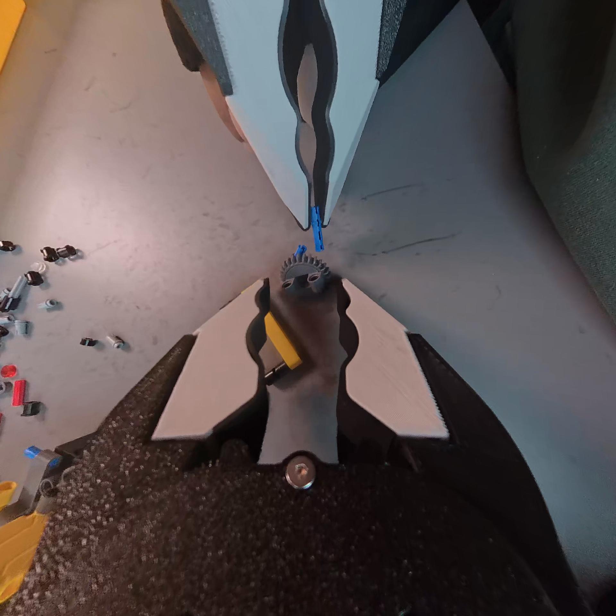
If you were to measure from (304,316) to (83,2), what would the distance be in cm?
31.3

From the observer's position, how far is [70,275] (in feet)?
0.582

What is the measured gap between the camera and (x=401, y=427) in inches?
2.54

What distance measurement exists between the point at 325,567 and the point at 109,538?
3.6 centimetres

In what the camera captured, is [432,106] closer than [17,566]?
No

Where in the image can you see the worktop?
(133, 166)

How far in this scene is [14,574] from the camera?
0.093 meters

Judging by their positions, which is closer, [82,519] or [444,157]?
[82,519]

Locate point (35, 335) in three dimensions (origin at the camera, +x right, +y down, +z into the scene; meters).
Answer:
(-0.184, 0.019, 0.175)

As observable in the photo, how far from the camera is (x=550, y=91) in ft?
0.442

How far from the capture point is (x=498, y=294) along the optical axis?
14.4 centimetres

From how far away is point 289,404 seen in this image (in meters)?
0.150

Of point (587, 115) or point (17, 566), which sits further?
point (587, 115)

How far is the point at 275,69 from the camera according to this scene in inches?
3.67

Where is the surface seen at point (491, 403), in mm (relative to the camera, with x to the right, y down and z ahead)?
(98, 51, 138)

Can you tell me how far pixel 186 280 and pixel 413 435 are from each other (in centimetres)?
15.6

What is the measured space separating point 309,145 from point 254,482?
187 millimetres

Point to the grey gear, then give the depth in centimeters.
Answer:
[305, 275], 14.0 centimeters

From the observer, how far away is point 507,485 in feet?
0.177
